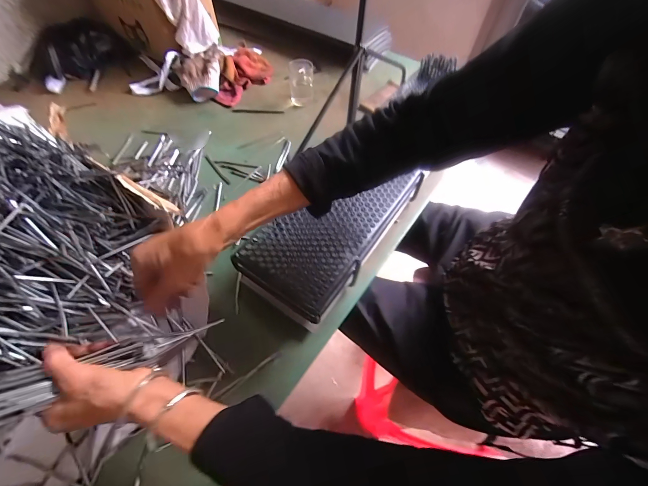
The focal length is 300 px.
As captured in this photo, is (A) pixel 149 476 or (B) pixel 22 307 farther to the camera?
(B) pixel 22 307

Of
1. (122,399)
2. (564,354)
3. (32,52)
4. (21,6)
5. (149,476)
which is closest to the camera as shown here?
(564,354)

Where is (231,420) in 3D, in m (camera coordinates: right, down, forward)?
(-0.088, 0.169, 0.280)

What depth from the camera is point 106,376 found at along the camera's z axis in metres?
0.292

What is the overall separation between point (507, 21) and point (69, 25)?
1503 mm

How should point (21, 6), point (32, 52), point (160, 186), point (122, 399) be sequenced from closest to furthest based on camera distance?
1. point (122, 399)
2. point (160, 186)
3. point (21, 6)
4. point (32, 52)

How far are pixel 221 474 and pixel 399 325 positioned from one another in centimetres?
33.4

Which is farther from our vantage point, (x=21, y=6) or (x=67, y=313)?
(x=21, y=6)

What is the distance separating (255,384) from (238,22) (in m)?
0.961

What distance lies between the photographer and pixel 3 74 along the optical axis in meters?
0.808

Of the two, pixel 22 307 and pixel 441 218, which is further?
pixel 441 218

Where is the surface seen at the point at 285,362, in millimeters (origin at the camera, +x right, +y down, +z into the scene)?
(-55, 170, 420)

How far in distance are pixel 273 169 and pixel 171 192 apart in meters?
0.204

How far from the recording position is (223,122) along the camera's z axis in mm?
696

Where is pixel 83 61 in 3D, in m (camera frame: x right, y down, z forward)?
(-0.696, -0.527, 0.855)

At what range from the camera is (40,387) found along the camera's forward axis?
0.281 m

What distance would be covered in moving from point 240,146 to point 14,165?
361 mm

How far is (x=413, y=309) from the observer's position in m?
0.511

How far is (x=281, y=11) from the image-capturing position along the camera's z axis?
1001 mm

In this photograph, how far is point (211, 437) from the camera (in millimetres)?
267

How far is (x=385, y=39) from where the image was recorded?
80.7 centimetres

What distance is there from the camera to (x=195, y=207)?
566mm

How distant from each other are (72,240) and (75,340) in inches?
5.48
